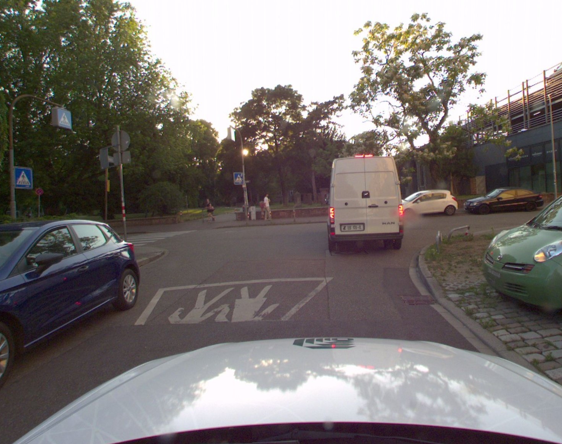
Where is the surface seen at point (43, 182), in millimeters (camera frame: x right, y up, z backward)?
(-16508, 2811, -27693)

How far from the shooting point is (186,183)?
126 ft

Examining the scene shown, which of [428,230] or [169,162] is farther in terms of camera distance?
[169,162]

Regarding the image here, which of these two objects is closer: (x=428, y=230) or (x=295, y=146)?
(x=428, y=230)

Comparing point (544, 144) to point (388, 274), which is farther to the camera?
point (544, 144)

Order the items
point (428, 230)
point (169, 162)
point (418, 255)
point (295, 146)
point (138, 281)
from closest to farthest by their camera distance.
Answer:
point (138, 281) → point (418, 255) → point (428, 230) → point (169, 162) → point (295, 146)

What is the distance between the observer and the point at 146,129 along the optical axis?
96.9ft

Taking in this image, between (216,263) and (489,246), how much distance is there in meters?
6.44

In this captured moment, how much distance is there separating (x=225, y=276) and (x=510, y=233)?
537cm

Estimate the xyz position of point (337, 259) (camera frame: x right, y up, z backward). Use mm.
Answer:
(1436, -909, -9128)

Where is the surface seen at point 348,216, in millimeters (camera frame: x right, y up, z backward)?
(1747, 152, -9389)

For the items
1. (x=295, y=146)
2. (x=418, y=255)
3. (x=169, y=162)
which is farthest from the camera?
(x=295, y=146)

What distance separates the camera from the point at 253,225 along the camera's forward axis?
76.5 feet

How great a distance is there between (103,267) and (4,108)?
17.7 feet

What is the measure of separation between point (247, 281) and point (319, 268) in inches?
65.8

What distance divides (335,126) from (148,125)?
3802 centimetres

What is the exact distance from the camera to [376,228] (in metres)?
9.27

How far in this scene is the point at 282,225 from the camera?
22.7 m

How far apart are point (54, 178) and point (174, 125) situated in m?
9.30

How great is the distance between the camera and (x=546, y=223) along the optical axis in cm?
480

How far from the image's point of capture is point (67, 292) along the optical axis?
15.1 ft

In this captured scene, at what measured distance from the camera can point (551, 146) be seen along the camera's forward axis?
25.3 metres

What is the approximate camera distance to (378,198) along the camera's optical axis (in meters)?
9.29
